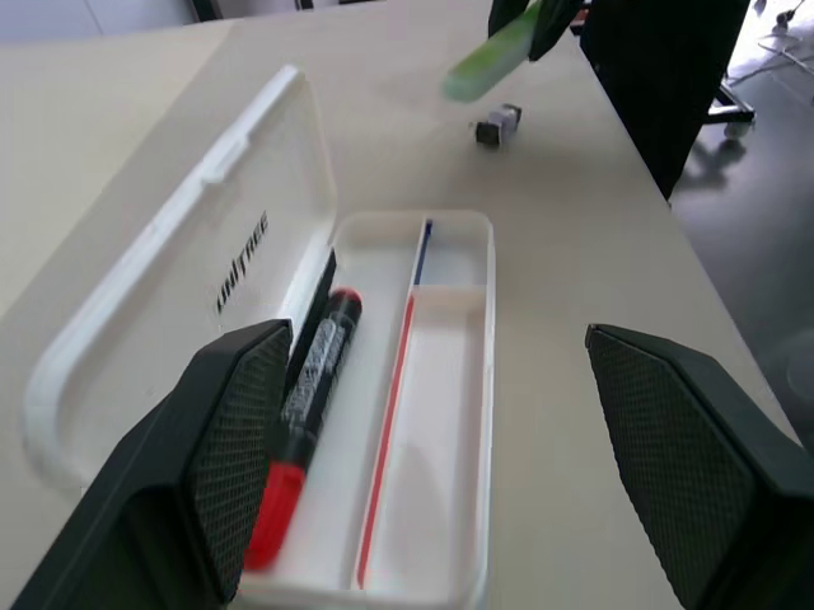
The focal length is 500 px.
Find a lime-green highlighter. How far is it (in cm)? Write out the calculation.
Position in the image: (504, 51)
Opposite edges: (486, 42), (510, 71)
Span in the image = √((510 − 486)² + (71 − 42)²) = 38 px
Physical span ≈ 1.8 cm
Distance = focal length × physical span ÷ span in the image = 500 × 1.8 ÷ 38 = 23.7 cm
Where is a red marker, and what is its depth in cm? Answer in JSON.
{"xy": [303, 413], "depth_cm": 17.0}
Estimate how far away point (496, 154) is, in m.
0.316
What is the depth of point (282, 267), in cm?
20.5
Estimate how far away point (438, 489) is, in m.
0.160
